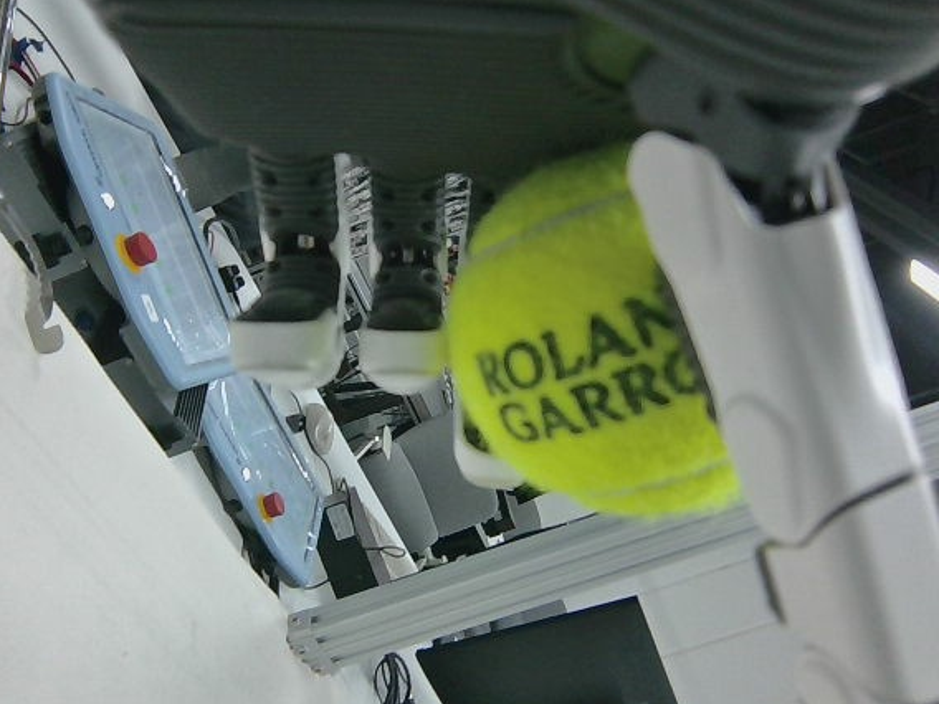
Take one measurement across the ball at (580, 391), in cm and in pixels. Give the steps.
Real span ≈ 5.1 cm
Edge pixels: (515, 187), (620, 515)
Apparent span = sqrt((620 - 515)^2 + (515 - 187)^2) = 344 px
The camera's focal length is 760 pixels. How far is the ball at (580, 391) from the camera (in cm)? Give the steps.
Distance from the camera = focal length * real span / apparent span = 760 * 5.1 / 344 = 11.3 cm
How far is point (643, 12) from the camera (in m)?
0.064
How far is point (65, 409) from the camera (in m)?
0.517
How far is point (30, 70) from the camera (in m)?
0.838
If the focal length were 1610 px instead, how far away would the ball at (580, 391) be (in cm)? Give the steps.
Distance from the camera = focal length * real span / apparent span = 1610 * 5.1 / 344 = 23.9 cm
